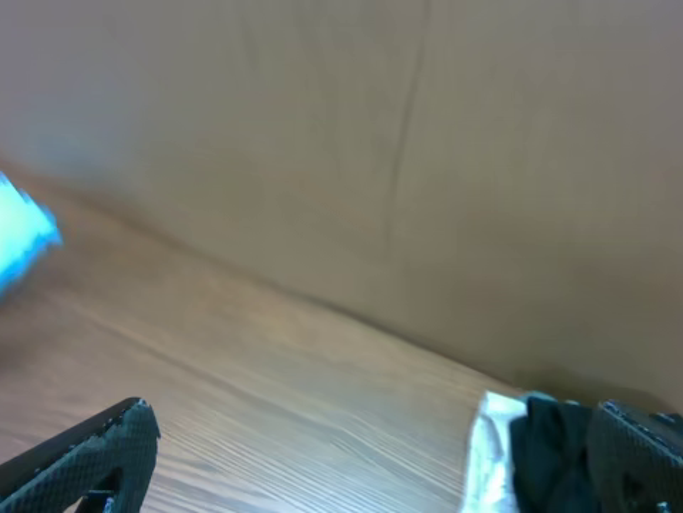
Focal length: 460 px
- Is 60 cm more than the distance from the fingertips to the black garment @ (554, 489)?
- Yes
